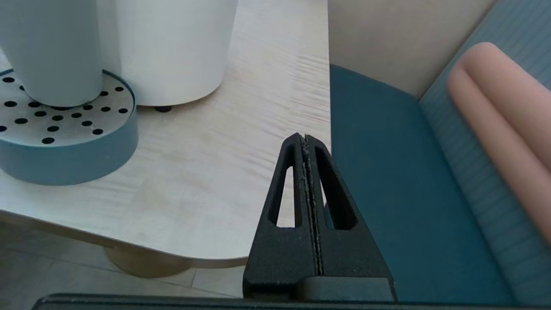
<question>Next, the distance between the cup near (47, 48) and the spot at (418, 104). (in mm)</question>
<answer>1324 mm.</answer>
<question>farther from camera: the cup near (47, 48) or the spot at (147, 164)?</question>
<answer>The spot at (147, 164).</answer>
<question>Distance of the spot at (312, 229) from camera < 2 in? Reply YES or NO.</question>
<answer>NO.</answer>
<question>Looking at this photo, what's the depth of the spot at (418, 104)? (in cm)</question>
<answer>124.8 cm.</answer>
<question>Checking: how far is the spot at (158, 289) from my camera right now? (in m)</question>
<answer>0.906 m.</answer>
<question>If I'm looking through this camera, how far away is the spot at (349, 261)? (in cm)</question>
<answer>6.8 cm.</answer>
